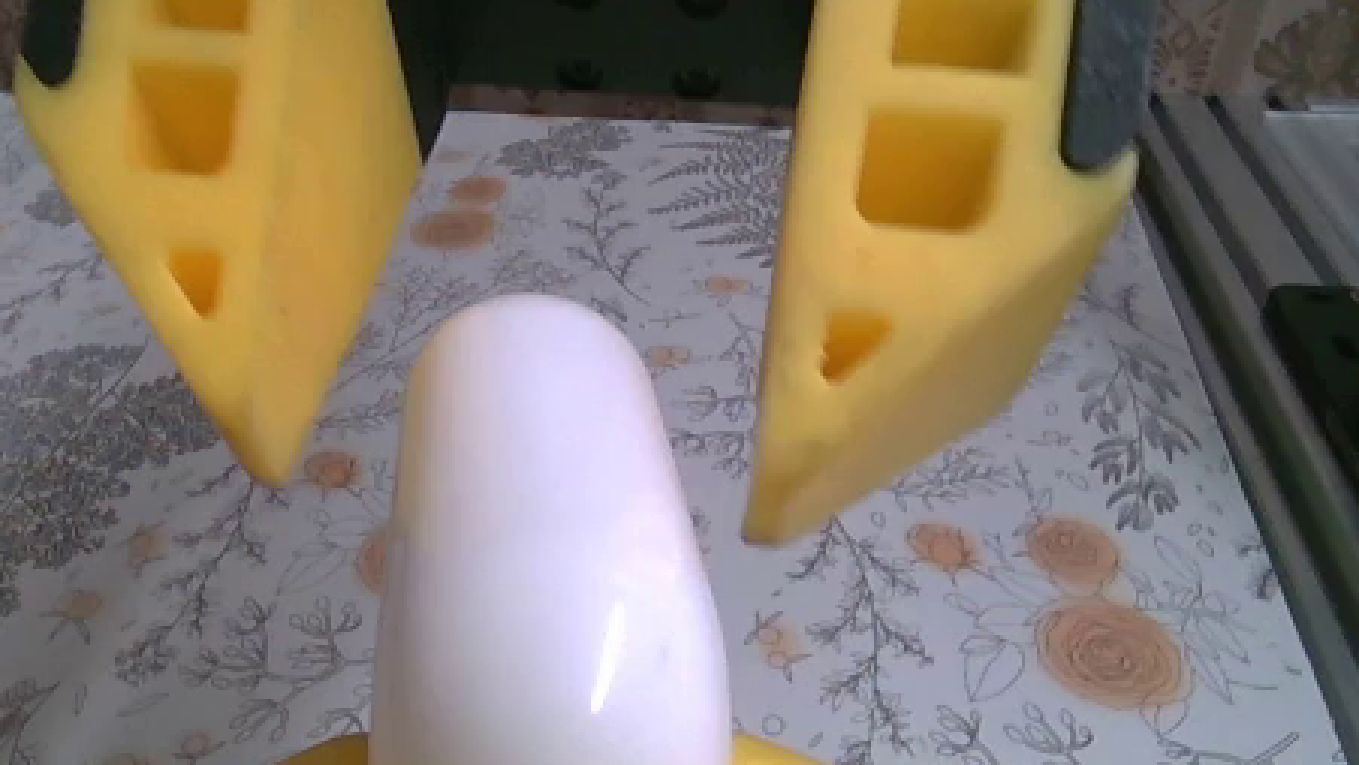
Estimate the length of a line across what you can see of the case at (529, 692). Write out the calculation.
True size ≈ 2.0 cm
Edges: (375, 692), (727, 692)
Size in pixels = 727 − 375 = 352 px
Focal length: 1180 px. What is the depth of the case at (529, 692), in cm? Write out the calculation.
Distance = focal length × true size / size in pixels = 1180 × 2.0 / 352 = 6.7 cm
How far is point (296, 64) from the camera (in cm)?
10.3
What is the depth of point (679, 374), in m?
0.45
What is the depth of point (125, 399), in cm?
45.2
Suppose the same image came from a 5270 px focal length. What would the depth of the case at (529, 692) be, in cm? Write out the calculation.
Distance = focal length × true size / size in pixels = 5270 × 2.0 / 352 = 29.9 cm
